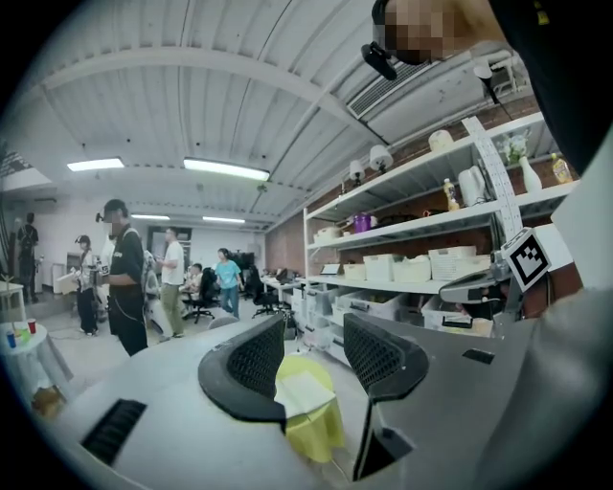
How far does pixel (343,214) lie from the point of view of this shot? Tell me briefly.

Around 2.00 meters.

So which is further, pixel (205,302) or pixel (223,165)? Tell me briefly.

Looks like pixel (205,302).

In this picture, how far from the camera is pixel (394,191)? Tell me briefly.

About 1.29 meters from the camera.

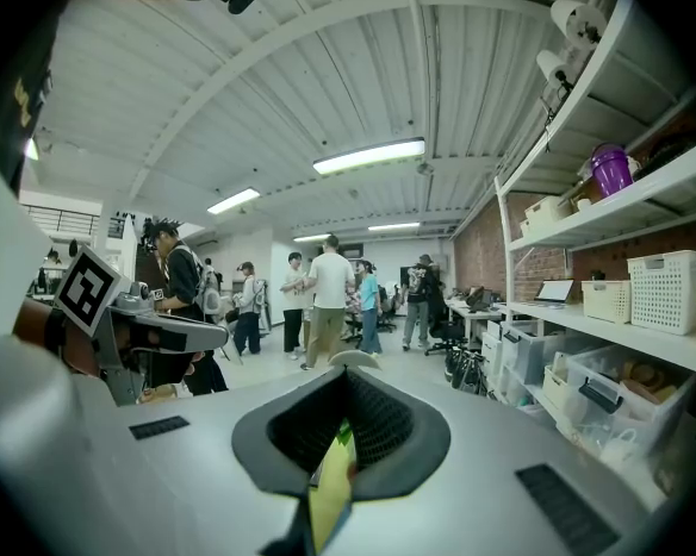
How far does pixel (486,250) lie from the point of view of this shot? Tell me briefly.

Around 2.70 meters.

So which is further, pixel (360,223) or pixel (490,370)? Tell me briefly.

Looks like pixel (360,223).

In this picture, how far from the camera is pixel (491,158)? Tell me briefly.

About 1.84 meters from the camera.

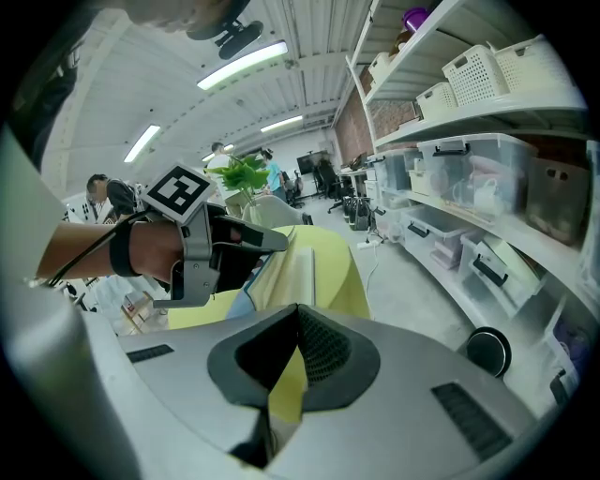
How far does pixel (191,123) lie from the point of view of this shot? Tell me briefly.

Around 2.17 meters.

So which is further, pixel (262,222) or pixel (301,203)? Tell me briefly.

Looks like pixel (301,203).

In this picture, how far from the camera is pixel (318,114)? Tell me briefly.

About 3.65 meters from the camera.

